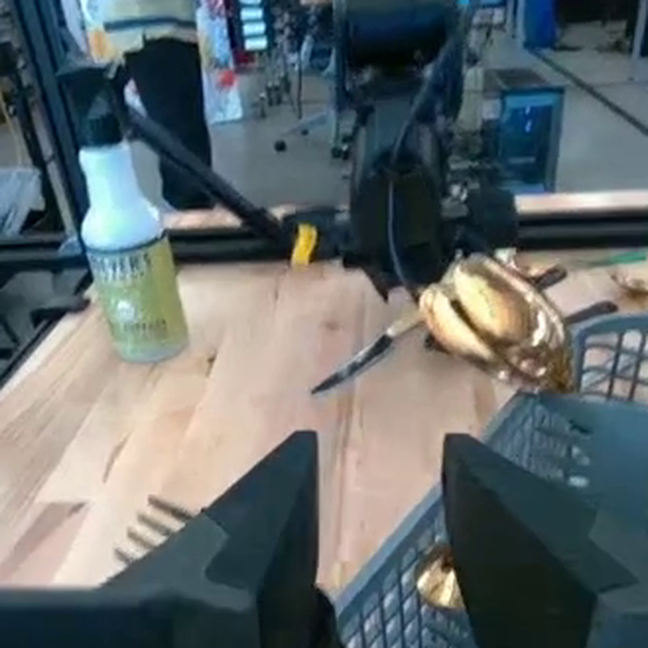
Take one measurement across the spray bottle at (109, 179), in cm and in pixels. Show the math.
True size ≈ 24.1 cm
Endpoints: (80, 67), (156, 360)
Size in the image = √((156 - 80)² + (360 - 67)²) = 303 px
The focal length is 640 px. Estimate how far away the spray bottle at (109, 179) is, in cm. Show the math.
Depth = focal length · true size / size in the image = 640 · 24.1 / 303 = 50.9 cm
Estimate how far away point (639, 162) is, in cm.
310.3
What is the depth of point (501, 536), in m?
0.08
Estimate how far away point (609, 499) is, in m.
0.28
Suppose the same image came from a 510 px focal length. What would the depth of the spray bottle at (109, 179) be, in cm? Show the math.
Depth = focal length · true size / size in the image = 510 · 24.1 / 303 = 40.6 cm
